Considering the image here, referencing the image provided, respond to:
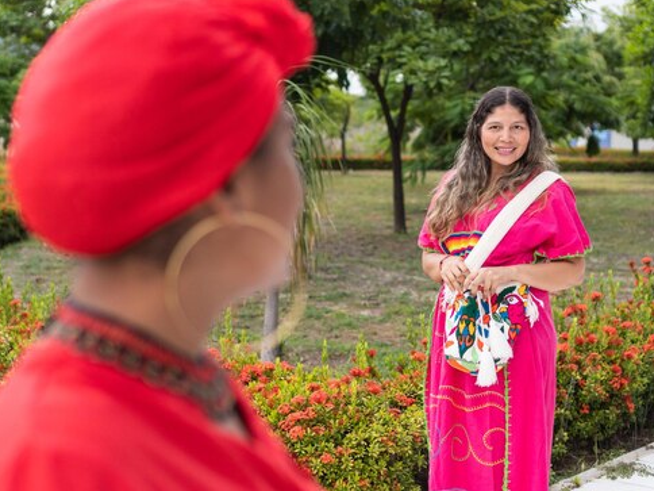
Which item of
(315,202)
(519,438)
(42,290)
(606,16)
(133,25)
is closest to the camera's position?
(133,25)

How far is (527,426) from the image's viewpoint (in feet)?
13.1

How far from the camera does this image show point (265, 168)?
1130 millimetres

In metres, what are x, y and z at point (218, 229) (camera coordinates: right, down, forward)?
(-0.11, -0.02, 1.08)

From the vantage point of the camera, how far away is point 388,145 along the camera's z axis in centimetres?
2267

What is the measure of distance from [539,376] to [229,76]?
10.3 ft

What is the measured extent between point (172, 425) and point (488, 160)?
324 cm

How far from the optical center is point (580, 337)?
6.61 m

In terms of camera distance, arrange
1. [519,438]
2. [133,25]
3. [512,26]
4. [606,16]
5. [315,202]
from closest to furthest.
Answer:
[133,25] → [519,438] → [315,202] → [512,26] → [606,16]

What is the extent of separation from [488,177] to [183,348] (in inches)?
123

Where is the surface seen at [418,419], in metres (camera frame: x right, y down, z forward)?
(0.43, 0.83, 5.21)

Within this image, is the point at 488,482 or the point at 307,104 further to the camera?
the point at 307,104

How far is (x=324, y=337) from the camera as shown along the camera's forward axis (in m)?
9.54

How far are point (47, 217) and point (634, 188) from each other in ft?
105

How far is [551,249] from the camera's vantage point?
13.1 ft

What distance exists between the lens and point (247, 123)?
107cm

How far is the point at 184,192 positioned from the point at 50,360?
20cm

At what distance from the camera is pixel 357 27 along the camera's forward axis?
1269 cm

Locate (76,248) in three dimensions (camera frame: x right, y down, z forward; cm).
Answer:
(-24, 0, 104)

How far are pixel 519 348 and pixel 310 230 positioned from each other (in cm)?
233

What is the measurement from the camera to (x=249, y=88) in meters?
1.07

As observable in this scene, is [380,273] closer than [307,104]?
No

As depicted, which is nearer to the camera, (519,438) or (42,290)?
(519,438)
